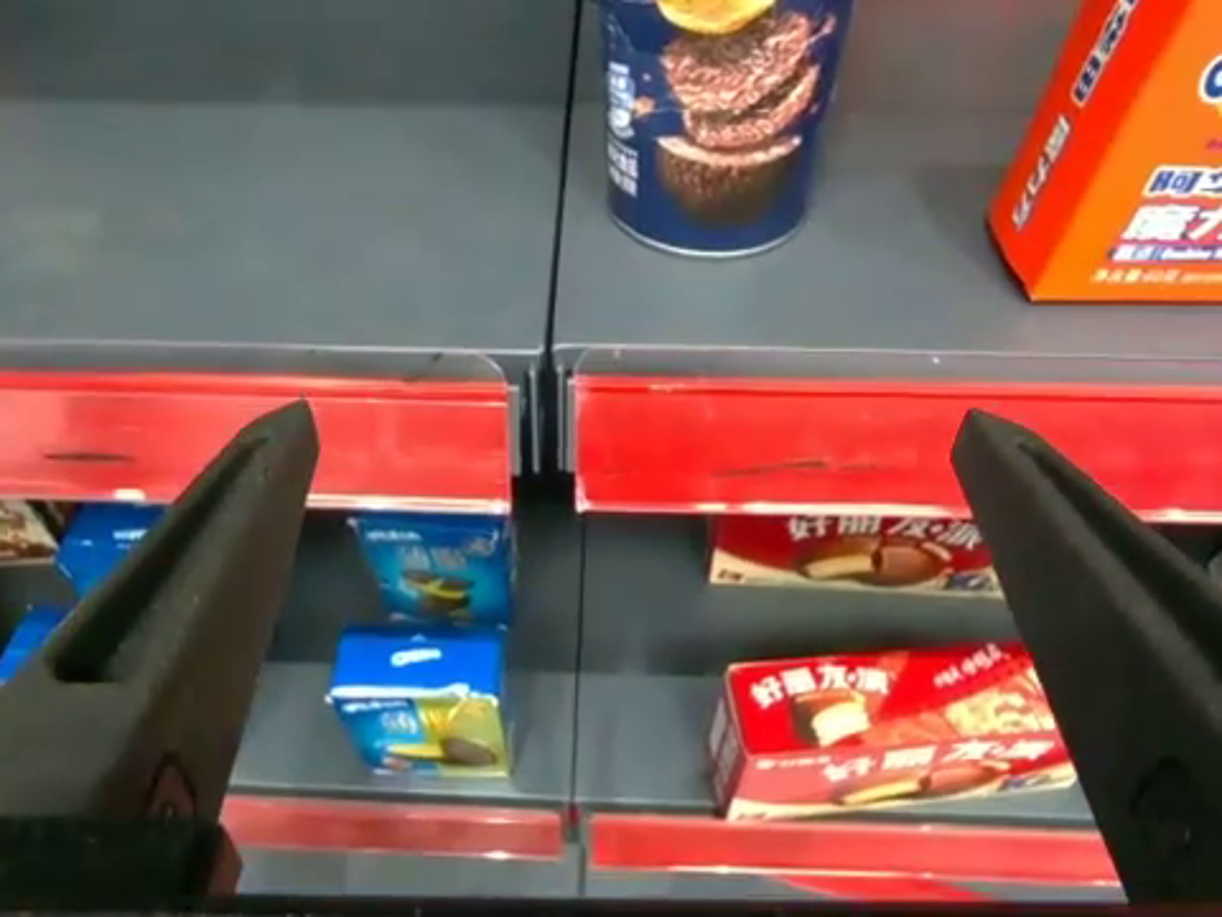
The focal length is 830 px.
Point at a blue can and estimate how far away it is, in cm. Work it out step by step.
Position in the image: (726, 115)
Edge pixels: (607, 128), (823, 128)
Size in pixels = 823 - 607 = 216 px
True size ≈ 6.4 cm
Distance from the camera = focal length · true size / size in pixels = 830 · 6.4 / 216 = 24.6 cm
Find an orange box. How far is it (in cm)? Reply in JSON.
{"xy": [1197, 154], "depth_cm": 20.5}
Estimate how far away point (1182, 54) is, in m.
0.187
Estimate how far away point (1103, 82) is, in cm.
20.6
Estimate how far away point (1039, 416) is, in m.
0.235
